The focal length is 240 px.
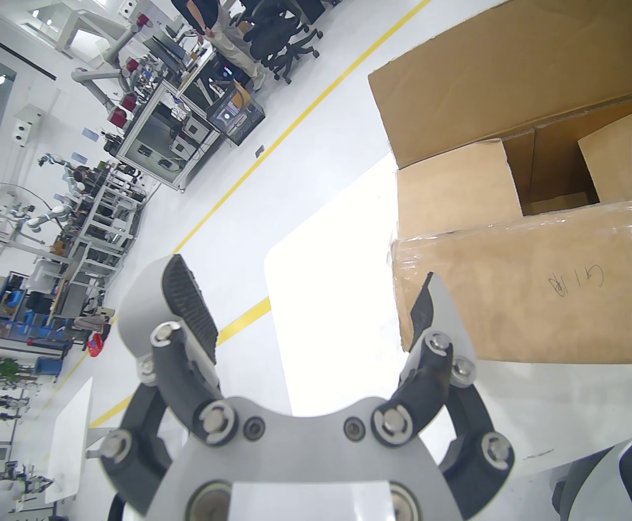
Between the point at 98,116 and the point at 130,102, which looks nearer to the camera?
the point at 130,102

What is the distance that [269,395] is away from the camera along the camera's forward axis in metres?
1.279

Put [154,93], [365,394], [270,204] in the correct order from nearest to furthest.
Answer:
[365,394] < [270,204] < [154,93]

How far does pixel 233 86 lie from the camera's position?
7.578 ft

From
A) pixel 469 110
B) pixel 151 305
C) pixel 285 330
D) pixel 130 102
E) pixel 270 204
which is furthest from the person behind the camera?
pixel 130 102

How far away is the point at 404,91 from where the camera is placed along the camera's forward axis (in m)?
0.263

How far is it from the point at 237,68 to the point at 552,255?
153.07 inches

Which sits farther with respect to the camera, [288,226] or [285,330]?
[288,226]

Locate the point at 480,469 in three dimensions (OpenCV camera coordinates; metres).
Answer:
(0.049, 0.058, 0.061)

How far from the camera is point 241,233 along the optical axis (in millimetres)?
2008

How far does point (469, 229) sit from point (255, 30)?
308.4 cm

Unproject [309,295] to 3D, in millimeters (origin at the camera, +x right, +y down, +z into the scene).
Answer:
(6, 76, 554)

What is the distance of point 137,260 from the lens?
3.686 m

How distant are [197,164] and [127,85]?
1.253 meters

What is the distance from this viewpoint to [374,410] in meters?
0.062

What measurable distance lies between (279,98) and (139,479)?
3009 mm

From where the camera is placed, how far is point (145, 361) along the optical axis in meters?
0.080

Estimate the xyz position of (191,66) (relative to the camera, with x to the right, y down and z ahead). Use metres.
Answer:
(-1.254, -2.131, 2.422)

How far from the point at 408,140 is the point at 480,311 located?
8.51 inches

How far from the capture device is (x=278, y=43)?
2266mm

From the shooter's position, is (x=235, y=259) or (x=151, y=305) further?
(x=235, y=259)

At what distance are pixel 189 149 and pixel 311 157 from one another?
206.5cm

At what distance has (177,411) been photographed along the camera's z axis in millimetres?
65
